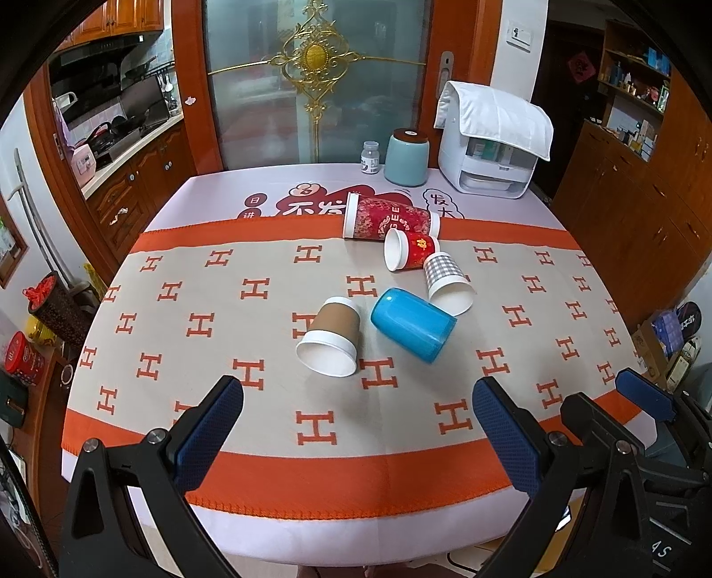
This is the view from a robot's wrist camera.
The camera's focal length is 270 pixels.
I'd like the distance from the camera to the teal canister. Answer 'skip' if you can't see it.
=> 23.9 inches or so.
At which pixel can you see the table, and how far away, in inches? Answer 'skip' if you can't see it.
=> (311, 525), 9.2 inches
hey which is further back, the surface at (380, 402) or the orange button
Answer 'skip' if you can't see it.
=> skip
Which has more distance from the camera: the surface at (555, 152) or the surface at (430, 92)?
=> I think the surface at (555, 152).
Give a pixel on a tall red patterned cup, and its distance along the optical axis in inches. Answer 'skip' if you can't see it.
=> (390, 220), 18.4 inches
